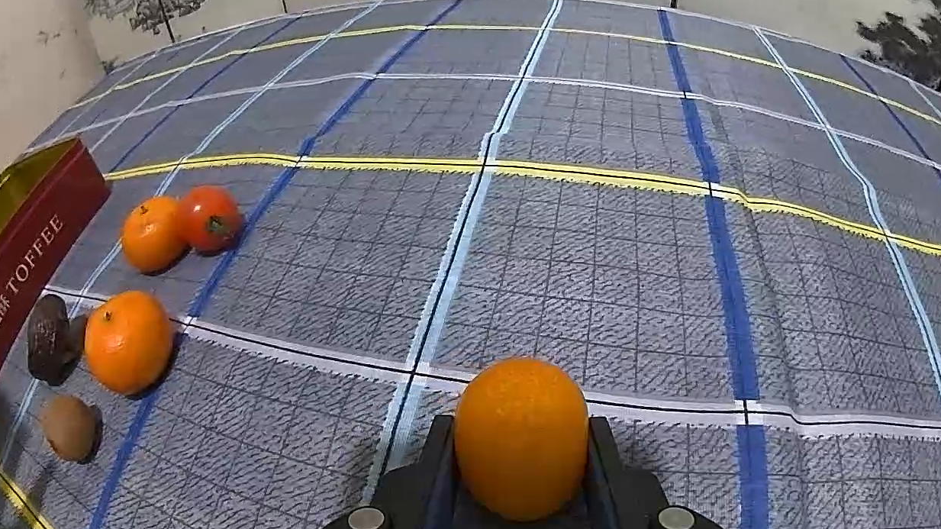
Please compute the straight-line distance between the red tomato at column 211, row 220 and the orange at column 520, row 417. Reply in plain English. approx 164 mm
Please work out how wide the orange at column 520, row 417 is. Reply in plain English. Approximately 30 mm.
